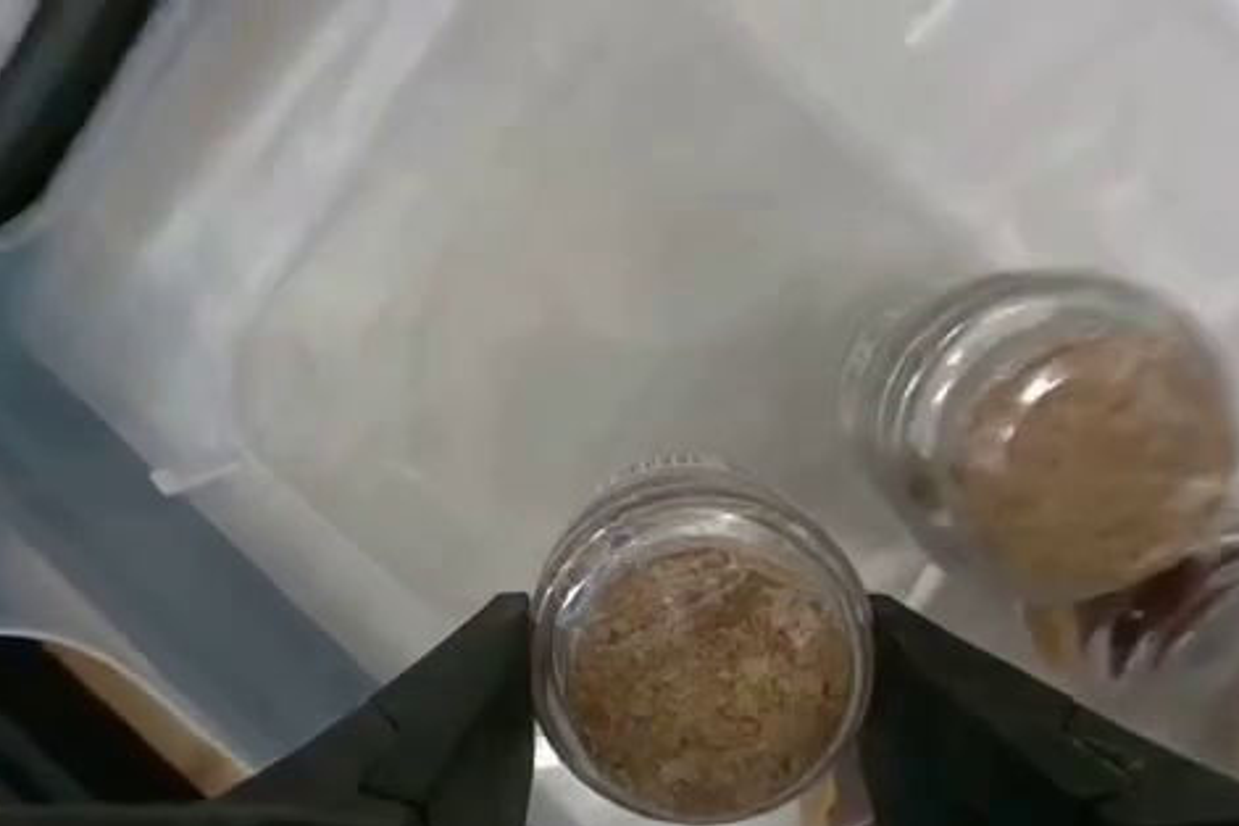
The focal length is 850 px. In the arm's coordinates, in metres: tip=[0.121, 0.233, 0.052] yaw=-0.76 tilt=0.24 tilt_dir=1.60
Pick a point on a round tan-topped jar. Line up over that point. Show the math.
Round tan-topped jar: at (695, 674)
Going straight down, the gripper lands at: (696, 630)
Error right in the image ≈ 0.001 m
Error up in the image ≈ 0.003 m
Image right, in the arm's axes = (cos(yaw), sin(yaw)) = (cos(-0.76), sin(-0.76)) = (0.725, -0.689)
Image up, in the arm's axes = (-sin(yaw), cos(yaw)) = (0.689, 0.725)
Move = error right · image right + error up · image up = 0.001 · (0.725, -0.689) + 0.003 · (0.689, 0.725) = (0.003, 0.001) m
Target = tip + move = (0.121, 0.233) + (0.003, 0.001) = (0.124, 0.234) m
Length of the move = √(0.003² + 0.001²) = 0.003 m
Lined up to begin with (within 0.02 m)? 0.003 < 0.02, so yes
